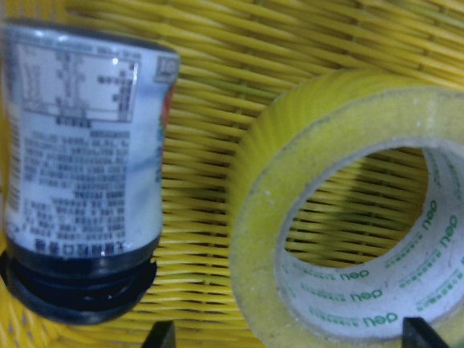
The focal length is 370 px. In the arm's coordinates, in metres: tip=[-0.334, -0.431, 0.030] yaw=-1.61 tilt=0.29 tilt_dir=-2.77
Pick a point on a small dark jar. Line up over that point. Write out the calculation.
Small dark jar: pixel (79, 160)
Spot straight below the gripper: (286, 327)
Error right in the picture ≈ -0.060 m
Error up in the picture ≈ 0.086 m
Picture right, in the arm's axes = (cos(yaw), sin(yaw)) = (cos(-1.61), sin(-1.61)) = (-0.039, -0.999)
Picture up, in the arm's axes = (-sin(yaw), cos(yaw)) = (0.999, -0.039)
Move = error right × picture right + error up × picture up = -0.060 × (-0.039, -0.999) + 0.086 × (0.999, -0.039) = (0.088, 0.057) m
New position = tip + move = (-0.334, -0.431) + (0.088, 0.057) = (-0.246, -0.374) m
Distance to move = √(0.088² + 0.057²) = 0.105 m
Lined up before moving (within 0.02 m)? 0.105 ≥ 0.02, so no
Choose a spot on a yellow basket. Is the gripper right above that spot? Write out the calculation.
Yellow basket: pixel (241, 49)
Spot straight below the gripper: (286, 327)
Error right in the picture ≈ -0.012 m
Error up in the picture ≈ 0.113 m
Picture right, in the arm's axes = (cos(yaw), sin(yaw)) = (cos(-1.61), sin(-1.61)) = (-0.039, -0.999)
Picture up, in the arm's axes = (-sin(yaw), cos(yaw)) = (0.999, -0.039)
Move = error right × picture right + error up × picture up = -0.012 × (-0.039, -0.999) + 0.113 × (0.999, -0.039) = (0.113, 0.008) m
New position = tip + move = (-0.334, -0.431) + (0.113, 0.008) = (-0.221, -0.423) m
Distance to move = √(0.113² + 0.008²) = 0.113 m
Lined up (within 0.02 m)? 0.113 ≥ 0.02, so no
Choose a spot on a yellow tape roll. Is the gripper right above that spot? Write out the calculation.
Yellow tape roll: pixel (262, 193)
Spot straight below the gripper: (286, 327)
Error right in the picture ≈ -0.012 m
Error up in the picture ≈ 0.072 m
Picture right, in the arm's axes = (cos(yaw), sin(yaw)) = (cos(-1.61), sin(-1.61)) = (-0.039, -0.999)
Picture up, in the arm's axes = (-sin(yaw), cos(yaw)) = (0.999, -0.039)
Move = error right × picture right + error up × picture up = -0.012 × (-0.039, -0.999) + 0.072 × (0.999, -0.039) = (0.072, 0.009) m
New position = tip + move = (-0.334, -0.431) + (0.072, 0.009) = (-0.262, -0.422) m
Distance to move = √(0.072² + 0.009²) = 0.073 m
Lined up (within 0.02 m)? 0.073 ≥ 0.02, so no
